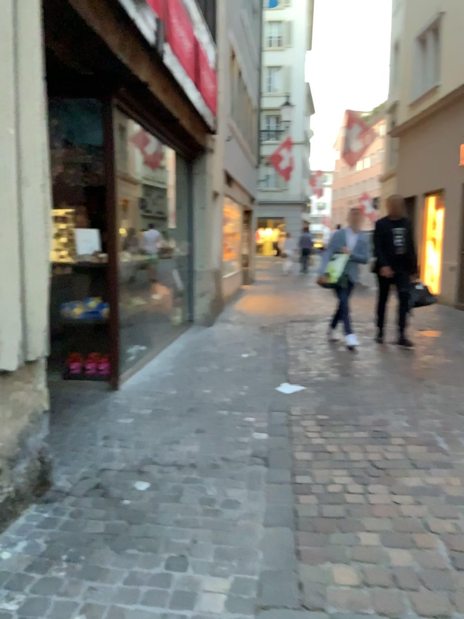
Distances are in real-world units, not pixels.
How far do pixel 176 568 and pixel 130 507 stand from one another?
493mm

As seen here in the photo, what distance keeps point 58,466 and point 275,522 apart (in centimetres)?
119

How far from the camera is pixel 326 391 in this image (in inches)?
169

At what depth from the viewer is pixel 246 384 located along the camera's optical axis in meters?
4.50

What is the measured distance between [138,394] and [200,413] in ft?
2.24

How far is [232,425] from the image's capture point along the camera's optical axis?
3.50 m

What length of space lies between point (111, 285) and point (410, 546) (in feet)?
10.8

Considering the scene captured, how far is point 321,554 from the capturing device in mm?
2066

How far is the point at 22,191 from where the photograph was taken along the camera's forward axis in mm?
2113

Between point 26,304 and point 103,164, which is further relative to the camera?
point 103,164

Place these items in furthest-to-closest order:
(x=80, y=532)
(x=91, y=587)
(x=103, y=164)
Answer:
(x=103, y=164), (x=80, y=532), (x=91, y=587)

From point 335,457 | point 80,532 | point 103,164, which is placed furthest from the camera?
point 103,164

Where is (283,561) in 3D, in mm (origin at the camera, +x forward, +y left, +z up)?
(2029, -203, -1012)

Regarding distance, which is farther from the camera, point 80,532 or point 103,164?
point 103,164

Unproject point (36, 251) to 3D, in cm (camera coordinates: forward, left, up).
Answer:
(219, 82, 22)

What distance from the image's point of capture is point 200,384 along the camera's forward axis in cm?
446

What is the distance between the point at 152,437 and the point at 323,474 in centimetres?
110

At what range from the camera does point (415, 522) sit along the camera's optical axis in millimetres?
2260

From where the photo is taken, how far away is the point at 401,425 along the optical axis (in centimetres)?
345

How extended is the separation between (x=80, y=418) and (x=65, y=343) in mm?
1324

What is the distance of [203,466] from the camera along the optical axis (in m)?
2.84

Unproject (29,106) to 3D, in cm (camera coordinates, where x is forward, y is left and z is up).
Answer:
(211, 82, 80)

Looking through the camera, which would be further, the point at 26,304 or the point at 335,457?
the point at 335,457
